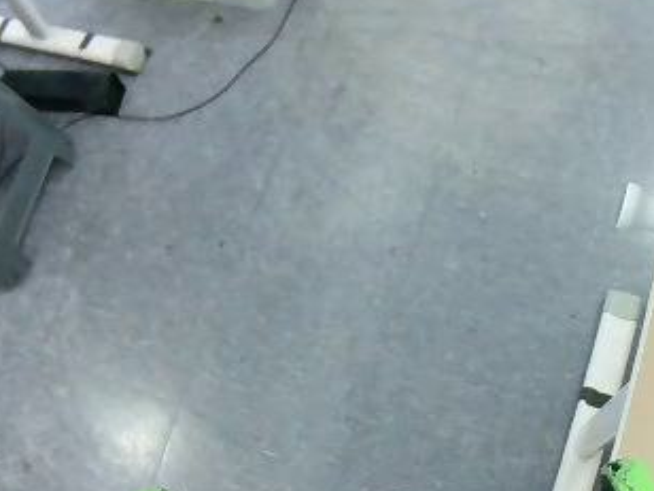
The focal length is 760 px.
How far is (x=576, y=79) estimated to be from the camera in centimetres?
145.9

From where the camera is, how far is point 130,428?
4.617 ft

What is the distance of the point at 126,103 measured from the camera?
1675 millimetres

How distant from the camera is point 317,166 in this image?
1.51m

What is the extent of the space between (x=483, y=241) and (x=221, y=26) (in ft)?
2.57

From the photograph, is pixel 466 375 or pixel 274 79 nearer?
pixel 466 375

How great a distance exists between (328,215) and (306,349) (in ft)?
0.86

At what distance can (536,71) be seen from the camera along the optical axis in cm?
148.5

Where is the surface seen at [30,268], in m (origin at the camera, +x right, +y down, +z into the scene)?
(-0.644, 0.040, 1.585)

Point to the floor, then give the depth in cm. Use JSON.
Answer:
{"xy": [323, 194], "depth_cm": 148.6}

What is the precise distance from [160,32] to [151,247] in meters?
0.54

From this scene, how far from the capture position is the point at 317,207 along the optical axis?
147.9cm

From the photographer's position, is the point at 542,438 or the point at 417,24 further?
the point at 417,24

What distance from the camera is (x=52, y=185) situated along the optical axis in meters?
1.65

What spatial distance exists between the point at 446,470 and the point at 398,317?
0.945 ft

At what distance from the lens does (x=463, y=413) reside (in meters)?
1.28

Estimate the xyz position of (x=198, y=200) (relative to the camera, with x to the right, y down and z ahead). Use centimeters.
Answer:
(-26.2, -9.2, 154.3)
